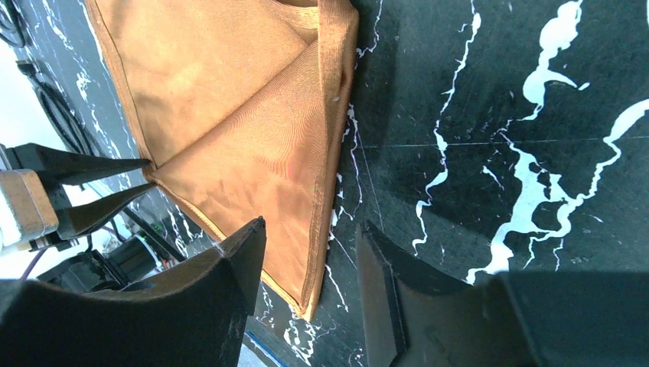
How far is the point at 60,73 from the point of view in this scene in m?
0.408

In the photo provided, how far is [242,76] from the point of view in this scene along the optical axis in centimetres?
18.6

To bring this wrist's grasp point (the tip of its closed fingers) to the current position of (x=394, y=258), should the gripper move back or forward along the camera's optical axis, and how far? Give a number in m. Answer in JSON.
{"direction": "back", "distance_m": 0.054}

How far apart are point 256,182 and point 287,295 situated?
0.353 ft

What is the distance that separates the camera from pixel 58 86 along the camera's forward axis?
0.443 meters

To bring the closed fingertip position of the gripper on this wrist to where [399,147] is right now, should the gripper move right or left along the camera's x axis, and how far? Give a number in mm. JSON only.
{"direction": "right", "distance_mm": 41}

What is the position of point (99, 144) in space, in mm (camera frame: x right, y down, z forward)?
(-314, -60, 459)

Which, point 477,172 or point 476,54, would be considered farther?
point 477,172

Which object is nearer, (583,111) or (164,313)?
(164,313)

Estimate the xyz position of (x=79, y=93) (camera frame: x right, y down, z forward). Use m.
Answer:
(-0.297, -0.113, 0.398)

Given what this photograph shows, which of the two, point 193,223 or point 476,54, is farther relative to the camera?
point 193,223

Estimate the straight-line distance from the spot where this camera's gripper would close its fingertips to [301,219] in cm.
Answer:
6.5

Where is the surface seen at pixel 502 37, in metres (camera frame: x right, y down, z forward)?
(0.055, -0.047, 0.102)

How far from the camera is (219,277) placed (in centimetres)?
8.5

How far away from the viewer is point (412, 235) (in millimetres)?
169

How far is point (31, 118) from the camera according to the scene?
570mm

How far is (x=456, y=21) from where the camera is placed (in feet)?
0.353

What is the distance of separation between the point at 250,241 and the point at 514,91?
103mm

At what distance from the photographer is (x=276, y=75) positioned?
0.547ft

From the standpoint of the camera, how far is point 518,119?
11.1 centimetres

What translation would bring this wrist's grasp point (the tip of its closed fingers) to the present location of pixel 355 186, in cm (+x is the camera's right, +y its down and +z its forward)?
(2.4, -1.8, 2.8)

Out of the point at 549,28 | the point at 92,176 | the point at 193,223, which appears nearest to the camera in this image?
the point at 549,28

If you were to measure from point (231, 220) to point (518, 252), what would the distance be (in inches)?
8.73

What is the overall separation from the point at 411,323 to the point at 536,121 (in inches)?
3.39

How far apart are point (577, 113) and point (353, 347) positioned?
0.240m

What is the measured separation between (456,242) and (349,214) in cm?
6.2

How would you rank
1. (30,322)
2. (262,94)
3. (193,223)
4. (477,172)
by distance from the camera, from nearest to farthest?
1. (30,322)
2. (477,172)
3. (262,94)
4. (193,223)
